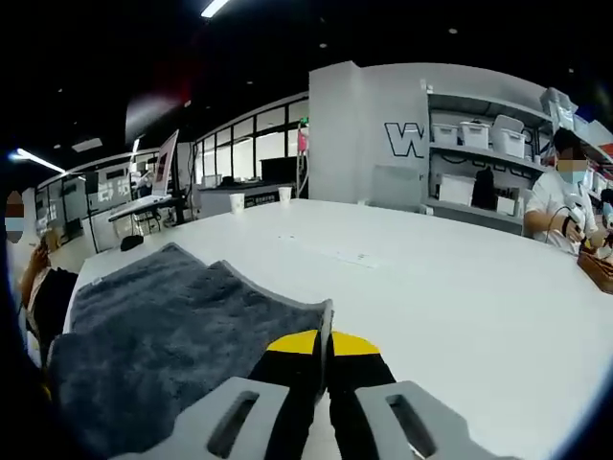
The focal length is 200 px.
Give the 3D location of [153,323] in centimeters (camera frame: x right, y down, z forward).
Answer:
(-21.4, 11.0, 18.3)

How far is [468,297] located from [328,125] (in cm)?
275.9

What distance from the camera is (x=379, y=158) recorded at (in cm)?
242.0

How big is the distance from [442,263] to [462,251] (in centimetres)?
11.8

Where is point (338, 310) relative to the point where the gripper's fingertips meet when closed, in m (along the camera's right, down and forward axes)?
(0.017, 0.037, 0.122)

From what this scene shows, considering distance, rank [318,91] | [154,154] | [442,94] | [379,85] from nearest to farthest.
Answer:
1. [442,94]
2. [379,85]
3. [318,91]
4. [154,154]

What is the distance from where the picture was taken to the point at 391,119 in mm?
2168

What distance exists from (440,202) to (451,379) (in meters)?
1.923

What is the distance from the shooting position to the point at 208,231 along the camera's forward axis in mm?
598

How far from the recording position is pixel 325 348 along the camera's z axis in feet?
0.312

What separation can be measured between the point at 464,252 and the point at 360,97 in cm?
263.9

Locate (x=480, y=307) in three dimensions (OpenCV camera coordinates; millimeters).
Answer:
(249, 103, 221)

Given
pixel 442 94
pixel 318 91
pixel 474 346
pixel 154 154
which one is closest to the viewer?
pixel 474 346

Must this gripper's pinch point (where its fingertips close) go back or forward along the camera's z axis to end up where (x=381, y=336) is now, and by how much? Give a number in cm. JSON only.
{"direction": "forward", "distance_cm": 7.4}

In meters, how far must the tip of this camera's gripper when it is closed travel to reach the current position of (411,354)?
0.118

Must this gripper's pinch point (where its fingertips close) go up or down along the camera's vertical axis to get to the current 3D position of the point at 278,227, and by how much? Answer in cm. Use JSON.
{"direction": "up", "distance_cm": 9.2}

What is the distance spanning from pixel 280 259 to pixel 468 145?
194.3 cm

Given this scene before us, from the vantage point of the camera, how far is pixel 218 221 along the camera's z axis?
2.354ft

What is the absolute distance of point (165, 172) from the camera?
567 millimetres

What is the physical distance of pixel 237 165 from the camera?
4.712 m

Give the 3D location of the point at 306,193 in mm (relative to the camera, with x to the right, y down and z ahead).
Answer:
(-162, -692, 2960)

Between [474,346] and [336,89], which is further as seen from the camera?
[336,89]

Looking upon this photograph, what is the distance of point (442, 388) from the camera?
121 mm

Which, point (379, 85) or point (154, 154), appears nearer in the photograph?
point (379, 85)

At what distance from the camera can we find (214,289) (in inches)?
10.59

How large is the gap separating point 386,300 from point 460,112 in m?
2.590

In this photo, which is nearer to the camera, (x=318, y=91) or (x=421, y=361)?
(x=421, y=361)
